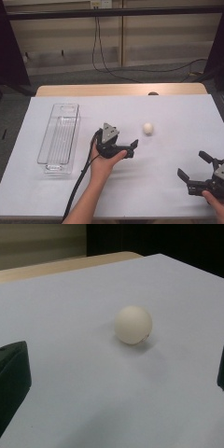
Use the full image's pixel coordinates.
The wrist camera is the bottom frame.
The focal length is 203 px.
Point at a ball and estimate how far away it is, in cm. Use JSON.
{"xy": [132, 324], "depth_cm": 19.3}
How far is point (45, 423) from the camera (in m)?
0.141
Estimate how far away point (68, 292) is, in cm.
29.1
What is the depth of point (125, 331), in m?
0.197
